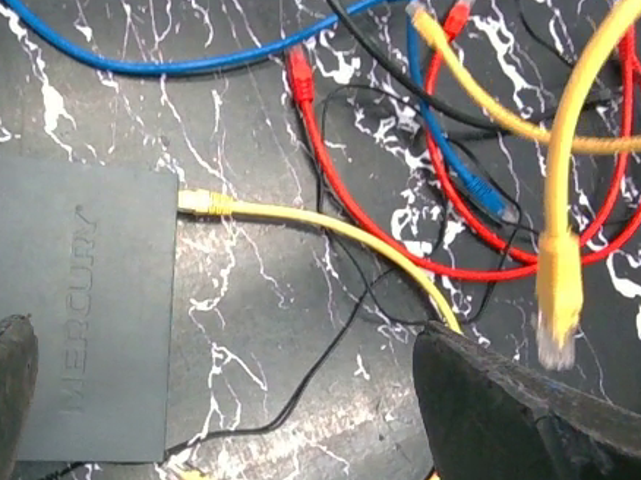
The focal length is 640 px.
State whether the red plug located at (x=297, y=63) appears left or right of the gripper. Right.
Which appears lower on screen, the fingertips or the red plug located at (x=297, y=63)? The fingertips.
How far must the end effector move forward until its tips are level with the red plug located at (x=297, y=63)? 273 mm.
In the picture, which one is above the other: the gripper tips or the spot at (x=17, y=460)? The gripper tips.
